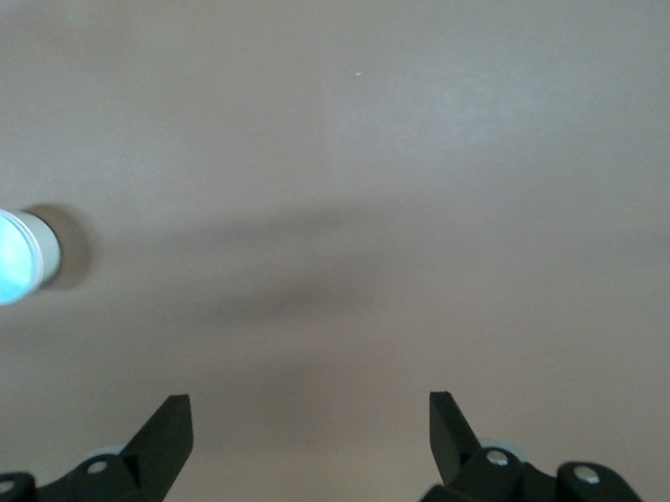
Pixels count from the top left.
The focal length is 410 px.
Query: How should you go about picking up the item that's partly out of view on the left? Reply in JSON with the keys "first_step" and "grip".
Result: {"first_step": "move left until the whole item is in view", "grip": "close the fingers gently on opposite sides of it"}
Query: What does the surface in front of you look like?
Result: A plain, smooth greyish-beige surface
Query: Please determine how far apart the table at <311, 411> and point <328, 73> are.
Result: approximately 17.3 in
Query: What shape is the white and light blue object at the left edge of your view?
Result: Round, like a short cylinder
